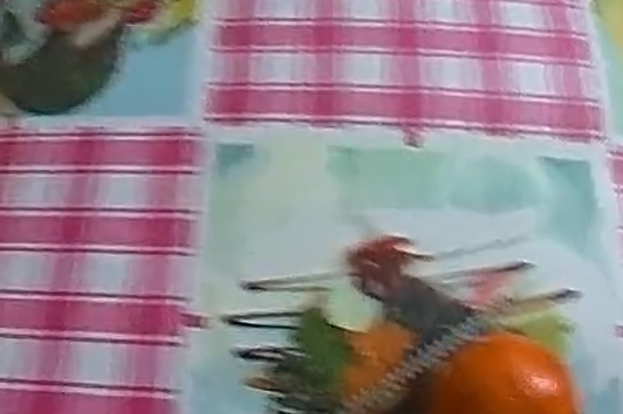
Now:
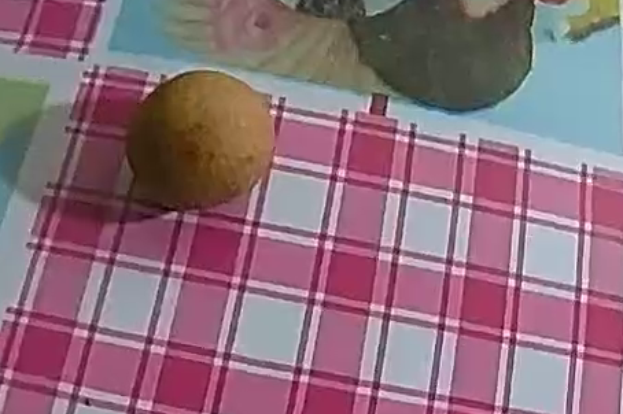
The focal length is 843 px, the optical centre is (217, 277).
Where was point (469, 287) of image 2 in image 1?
[63, 222]
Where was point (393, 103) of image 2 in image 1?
[17, 117]
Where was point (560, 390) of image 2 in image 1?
[125, 277]
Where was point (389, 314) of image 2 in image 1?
[9, 247]
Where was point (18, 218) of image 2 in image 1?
out of view
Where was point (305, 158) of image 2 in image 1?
out of view
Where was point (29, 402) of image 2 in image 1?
out of view
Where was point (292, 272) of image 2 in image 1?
out of view
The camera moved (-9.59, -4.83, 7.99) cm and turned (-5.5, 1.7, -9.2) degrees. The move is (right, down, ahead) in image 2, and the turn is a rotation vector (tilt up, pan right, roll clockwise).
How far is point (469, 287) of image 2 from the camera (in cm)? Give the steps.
Same point in image 1: (63, 222)
Lens distortion: too large to triangulate
Estimated depth: about 15.7 cm
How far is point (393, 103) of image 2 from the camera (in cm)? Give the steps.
Same point in image 1: (17, 117)
Lens distortion: small
With the camera's turn undone = (17, 117) rotated by (5.5, -1.7, 9.2) degrees = (21, -3)
Disparity in x = 21 - 393 = -372 px
Pixels from centre = 21 - 217 = -196 px
Depth = (focal length * move right - pixels from centre * move ahead) / disparity = (843 * (-9.59) - (-196) * 7.99) / (-372) = (-8084.37 - (-1566.04)) / (-372) = -6518.33 / (-372) = 17.5 cm
